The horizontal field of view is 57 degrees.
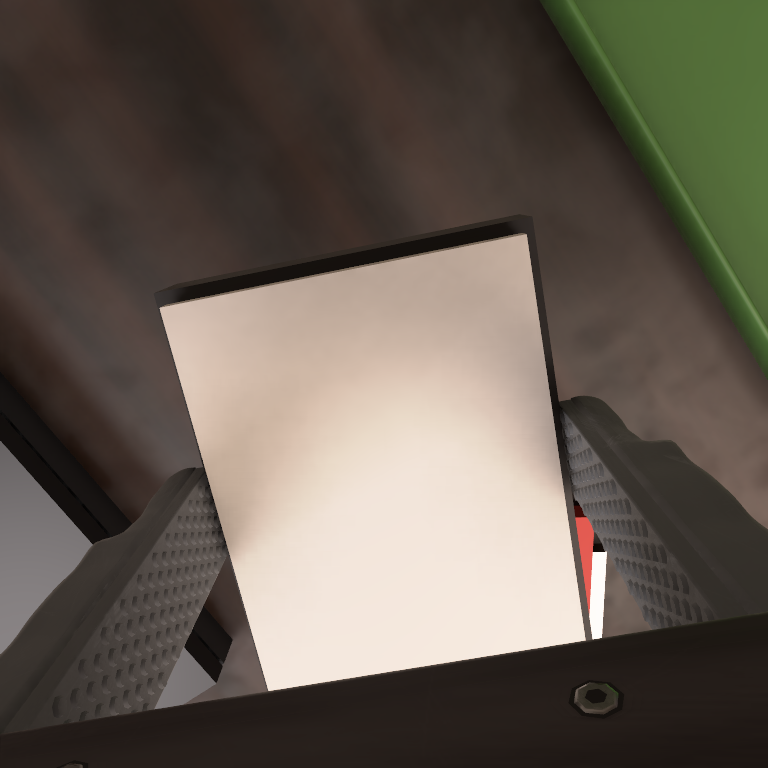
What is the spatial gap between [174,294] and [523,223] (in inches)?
3.27

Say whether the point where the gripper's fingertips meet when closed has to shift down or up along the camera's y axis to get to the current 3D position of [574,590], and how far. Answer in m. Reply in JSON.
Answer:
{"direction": "down", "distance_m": 0.028}

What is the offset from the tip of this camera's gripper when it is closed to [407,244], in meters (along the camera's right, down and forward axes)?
(0.004, -0.056, -0.022)

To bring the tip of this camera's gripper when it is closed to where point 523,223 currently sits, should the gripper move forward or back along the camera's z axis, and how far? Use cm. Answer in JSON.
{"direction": "back", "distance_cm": 2.3}

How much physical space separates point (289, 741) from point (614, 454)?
9.4 cm

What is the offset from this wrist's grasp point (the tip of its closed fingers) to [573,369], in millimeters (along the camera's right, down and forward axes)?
(81, -30, 121)

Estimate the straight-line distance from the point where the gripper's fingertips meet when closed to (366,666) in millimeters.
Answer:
50

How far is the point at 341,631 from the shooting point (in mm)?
182

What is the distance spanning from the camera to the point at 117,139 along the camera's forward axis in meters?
0.285

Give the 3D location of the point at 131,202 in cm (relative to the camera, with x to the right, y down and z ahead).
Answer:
(-10.4, -7.5, 29.1)

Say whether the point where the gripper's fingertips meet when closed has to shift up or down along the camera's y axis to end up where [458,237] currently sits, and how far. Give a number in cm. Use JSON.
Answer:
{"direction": "up", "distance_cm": 5.8}

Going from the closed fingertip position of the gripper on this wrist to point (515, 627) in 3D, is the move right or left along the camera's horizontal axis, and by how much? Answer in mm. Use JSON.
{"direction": "right", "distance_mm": 32}

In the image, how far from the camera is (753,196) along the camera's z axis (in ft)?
0.926

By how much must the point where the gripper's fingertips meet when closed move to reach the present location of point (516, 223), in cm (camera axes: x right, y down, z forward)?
(2.9, -6.1, -2.3)

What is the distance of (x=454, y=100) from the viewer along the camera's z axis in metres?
0.278

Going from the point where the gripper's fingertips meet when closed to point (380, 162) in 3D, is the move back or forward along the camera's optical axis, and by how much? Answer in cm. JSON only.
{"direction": "forward", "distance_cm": 10.1}

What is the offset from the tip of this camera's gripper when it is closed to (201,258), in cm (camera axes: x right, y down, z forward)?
(-7.8, -7.7, 11.2)

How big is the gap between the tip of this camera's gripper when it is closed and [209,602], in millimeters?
193

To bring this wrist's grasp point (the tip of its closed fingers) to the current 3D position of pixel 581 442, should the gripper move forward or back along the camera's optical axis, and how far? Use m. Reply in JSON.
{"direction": "back", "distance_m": 0.030}
